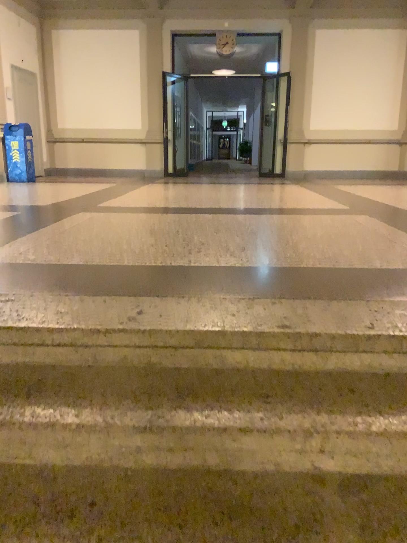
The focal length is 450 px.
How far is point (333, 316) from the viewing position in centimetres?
172

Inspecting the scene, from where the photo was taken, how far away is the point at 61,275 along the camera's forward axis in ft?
7.06

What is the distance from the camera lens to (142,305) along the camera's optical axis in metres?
1.81

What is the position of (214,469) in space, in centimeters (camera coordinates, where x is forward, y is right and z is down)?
(132, 3, 59)

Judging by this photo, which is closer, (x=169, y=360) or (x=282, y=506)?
(x=282, y=506)

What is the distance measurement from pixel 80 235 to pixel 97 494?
2.16 meters

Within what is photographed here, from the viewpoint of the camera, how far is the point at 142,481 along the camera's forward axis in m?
1.27

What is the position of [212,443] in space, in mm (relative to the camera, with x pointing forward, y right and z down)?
(1323, 27, 522)

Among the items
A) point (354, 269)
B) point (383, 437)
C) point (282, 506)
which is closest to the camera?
point (282, 506)

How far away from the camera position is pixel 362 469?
4.25 ft

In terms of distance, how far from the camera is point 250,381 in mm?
1525

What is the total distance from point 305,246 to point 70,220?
2011 millimetres

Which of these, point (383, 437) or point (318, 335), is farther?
point (318, 335)

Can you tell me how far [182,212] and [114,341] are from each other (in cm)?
261

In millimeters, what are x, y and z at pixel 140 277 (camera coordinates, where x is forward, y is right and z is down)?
(2162, -301, 59)

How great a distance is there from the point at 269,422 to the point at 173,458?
31cm

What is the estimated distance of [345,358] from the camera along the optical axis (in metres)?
1.56

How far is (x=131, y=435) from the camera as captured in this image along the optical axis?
1.29 metres

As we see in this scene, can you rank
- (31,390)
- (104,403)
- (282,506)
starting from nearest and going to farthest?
(282,506)
(104,403)
(31,390)

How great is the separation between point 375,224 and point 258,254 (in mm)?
1577

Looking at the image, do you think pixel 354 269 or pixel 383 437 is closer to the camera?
pixel 383 437

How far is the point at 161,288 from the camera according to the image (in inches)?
79.4

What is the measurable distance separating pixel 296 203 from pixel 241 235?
65.6 inches
